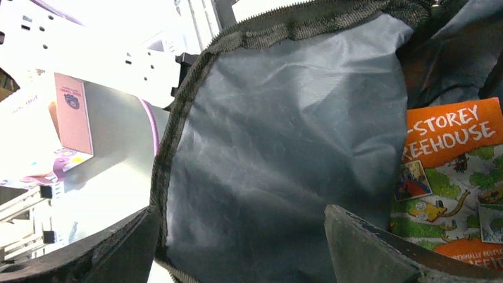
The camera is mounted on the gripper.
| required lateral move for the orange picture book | right |
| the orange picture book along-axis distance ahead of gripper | 9.2 centimetres |
